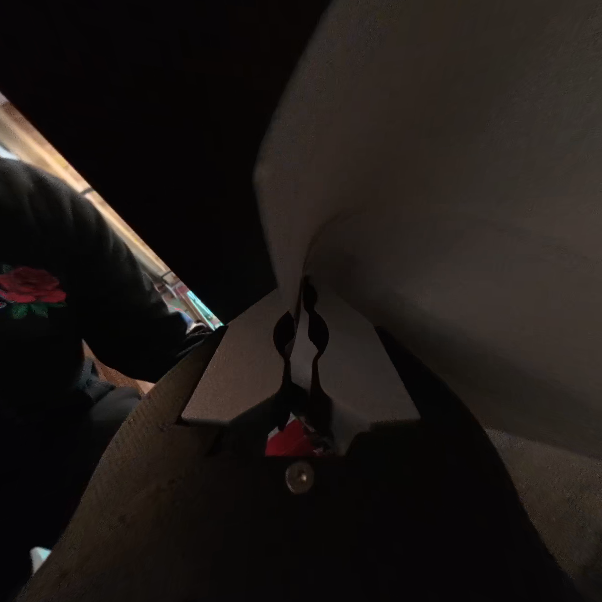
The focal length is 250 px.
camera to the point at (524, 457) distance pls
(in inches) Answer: I'd estimate 3.5 inches.
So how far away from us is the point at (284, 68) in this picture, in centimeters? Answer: 7.8 centimeters.
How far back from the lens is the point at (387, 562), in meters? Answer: 0.040 meters.
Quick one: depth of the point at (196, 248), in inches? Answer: It's about 4.8 inches away.
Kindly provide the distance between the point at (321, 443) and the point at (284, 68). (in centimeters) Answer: roughly 20.7 centimeters
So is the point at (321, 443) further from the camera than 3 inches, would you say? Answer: yep
